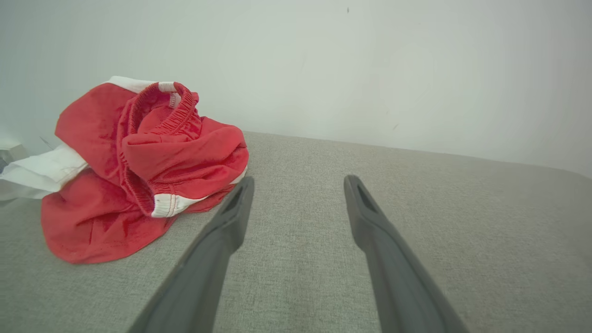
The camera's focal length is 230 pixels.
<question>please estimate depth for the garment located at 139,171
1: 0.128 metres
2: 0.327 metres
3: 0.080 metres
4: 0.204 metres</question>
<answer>4</answer>
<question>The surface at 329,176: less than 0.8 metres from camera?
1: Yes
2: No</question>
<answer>1</answer>
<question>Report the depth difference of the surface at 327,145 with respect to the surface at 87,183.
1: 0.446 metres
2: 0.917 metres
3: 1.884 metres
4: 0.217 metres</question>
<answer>4</answer>
